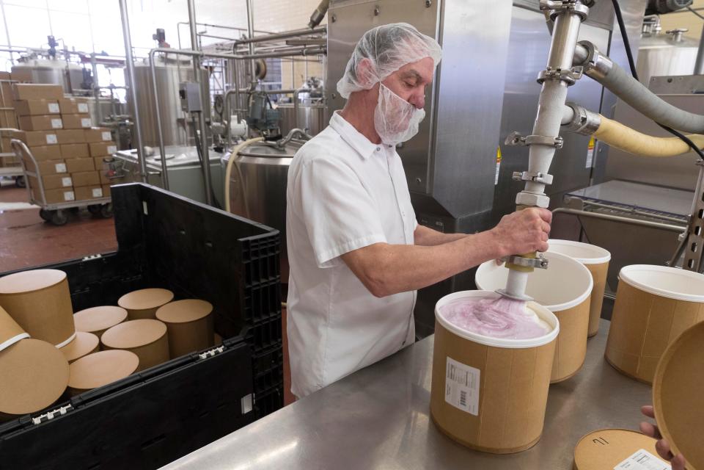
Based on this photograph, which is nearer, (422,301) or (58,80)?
(422,301)

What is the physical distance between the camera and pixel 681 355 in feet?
1.73

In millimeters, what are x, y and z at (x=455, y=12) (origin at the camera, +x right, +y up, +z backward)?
(358, 767, -1510)

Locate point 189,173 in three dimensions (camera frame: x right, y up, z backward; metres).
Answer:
(-1.33, 0.50, -3.59)

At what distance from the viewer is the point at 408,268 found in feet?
2.75

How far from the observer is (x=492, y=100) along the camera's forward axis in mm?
1763

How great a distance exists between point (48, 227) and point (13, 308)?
4.17 metres

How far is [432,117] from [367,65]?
0.61m

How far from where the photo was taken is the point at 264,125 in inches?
132

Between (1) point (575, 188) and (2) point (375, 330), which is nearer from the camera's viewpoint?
(2) point (375, 330)

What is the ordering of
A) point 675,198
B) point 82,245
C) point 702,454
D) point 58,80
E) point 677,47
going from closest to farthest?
point 702,454 < point 675,198 < point 677,47 < point 82,245 < point 58,80

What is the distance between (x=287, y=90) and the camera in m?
4.62

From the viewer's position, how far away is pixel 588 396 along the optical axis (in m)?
0.84

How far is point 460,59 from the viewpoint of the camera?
5.19ft

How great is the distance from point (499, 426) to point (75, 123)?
5.30 meters

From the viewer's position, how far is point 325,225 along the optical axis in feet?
2.90

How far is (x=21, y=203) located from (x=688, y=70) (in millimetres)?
7219

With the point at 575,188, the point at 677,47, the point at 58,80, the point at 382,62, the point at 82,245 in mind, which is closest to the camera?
the point at 382,62

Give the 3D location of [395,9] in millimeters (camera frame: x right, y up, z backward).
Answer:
(160, 826, -1604)

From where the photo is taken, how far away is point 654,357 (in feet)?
2.77

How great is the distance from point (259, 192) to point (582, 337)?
240 centimetres

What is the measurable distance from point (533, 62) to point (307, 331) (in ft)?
5.27

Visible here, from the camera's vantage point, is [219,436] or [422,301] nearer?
[219,436]
